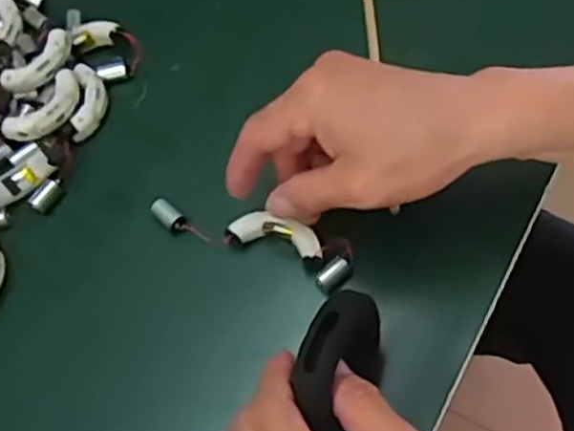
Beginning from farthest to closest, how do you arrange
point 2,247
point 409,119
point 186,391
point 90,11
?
1. point 90,11
2. point 2,247
3. point 186,391
4. point 409,119

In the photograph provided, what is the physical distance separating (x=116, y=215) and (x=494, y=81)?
239 mm

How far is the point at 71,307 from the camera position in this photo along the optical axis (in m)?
0.429

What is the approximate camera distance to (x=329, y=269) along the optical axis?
15.85 inches

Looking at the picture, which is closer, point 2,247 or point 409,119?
point 409,119

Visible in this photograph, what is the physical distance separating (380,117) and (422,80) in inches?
1.16

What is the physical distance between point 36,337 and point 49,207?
0.081m

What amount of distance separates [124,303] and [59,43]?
0.584 ft

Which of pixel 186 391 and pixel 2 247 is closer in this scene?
pixel 186 391

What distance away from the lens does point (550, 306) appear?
2.605 feet

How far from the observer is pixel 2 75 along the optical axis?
0.477 m

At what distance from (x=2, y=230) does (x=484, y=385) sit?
0.803 meters

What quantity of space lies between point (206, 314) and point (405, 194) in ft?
0.461

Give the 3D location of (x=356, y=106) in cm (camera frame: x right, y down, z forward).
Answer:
(3.4, -5.2, 34.3)

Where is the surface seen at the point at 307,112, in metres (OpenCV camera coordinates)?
(0.010, -0.050, 0.351)

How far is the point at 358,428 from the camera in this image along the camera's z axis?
317mm

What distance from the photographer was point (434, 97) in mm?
337

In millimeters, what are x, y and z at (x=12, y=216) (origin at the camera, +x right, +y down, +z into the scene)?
(-166, 1, 451)

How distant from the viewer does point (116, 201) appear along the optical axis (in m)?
0.452

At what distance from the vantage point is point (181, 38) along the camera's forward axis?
1.692 feet

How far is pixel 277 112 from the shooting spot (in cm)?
35.8

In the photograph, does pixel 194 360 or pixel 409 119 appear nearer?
pixel 409 119

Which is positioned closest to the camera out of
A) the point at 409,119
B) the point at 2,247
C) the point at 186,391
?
the point at 409,119
